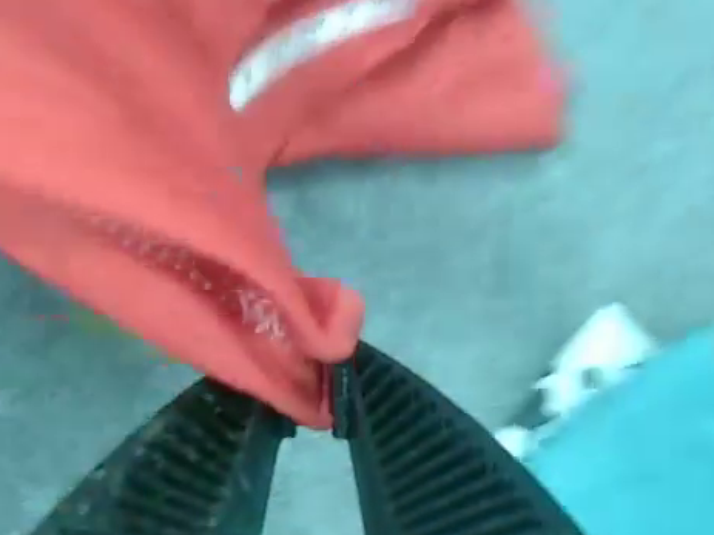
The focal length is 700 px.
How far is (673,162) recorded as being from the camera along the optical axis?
31.8 cm

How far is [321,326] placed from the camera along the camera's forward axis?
5.04 inches

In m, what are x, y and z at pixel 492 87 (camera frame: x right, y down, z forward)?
(0.055, -0.073, 0.283)

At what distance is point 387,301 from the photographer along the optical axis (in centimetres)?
29.9

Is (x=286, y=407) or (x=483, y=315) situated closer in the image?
(x=286, y=407)

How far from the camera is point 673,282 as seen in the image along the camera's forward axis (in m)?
0.322

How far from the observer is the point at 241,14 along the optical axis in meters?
0.257

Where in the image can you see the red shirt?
(104, 127)

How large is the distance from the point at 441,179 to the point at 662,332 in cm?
12.6

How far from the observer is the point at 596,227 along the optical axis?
1.029 ft

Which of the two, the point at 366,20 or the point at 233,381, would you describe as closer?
the point at 233,381

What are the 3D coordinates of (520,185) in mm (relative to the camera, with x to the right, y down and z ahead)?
(72, -36, 306)

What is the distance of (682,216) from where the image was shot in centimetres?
32.1

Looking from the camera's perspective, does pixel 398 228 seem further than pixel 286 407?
Yes

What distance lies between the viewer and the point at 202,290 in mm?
127

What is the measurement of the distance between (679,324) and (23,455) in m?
0.287

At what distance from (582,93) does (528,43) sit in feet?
0.120

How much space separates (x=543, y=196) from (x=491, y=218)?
0.026 metres
